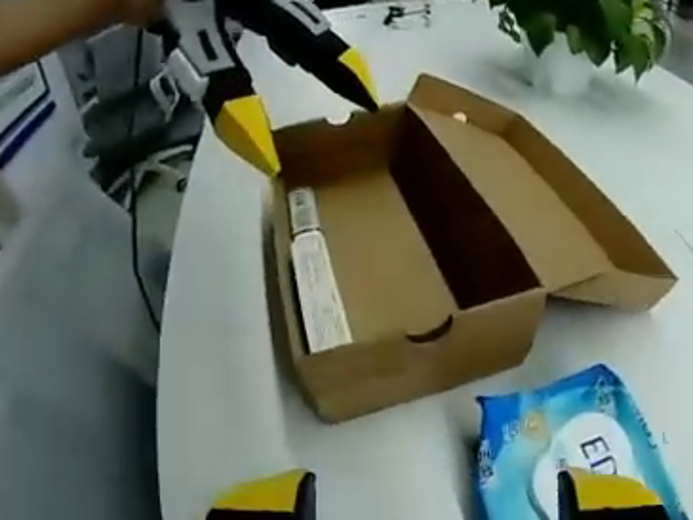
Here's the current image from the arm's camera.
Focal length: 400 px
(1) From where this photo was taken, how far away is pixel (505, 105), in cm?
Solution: 59.6 centimetres
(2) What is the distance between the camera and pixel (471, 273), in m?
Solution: 0.319 metres
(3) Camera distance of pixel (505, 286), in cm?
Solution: 26.4 centimetres
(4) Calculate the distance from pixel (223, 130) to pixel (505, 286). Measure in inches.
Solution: 8.2 inches
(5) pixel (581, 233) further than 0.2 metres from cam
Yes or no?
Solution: yes
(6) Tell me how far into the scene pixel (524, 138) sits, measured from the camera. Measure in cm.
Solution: 44.5 centimetres
